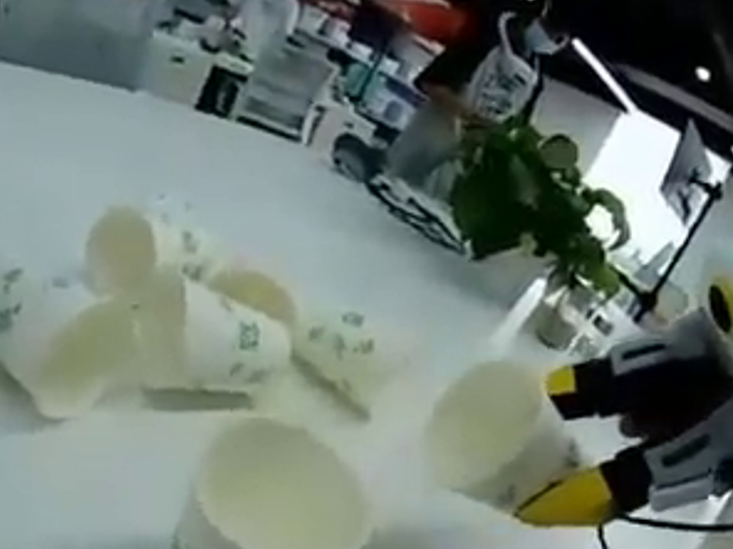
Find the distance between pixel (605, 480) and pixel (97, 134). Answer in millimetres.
728 millimetres.

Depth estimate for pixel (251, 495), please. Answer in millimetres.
174 millimetres.

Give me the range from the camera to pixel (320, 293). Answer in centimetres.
56.2 centimetres.

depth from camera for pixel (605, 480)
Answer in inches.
8.6 inches.

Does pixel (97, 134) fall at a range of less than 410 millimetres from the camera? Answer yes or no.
No.

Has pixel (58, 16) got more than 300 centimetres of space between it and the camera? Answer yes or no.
No.

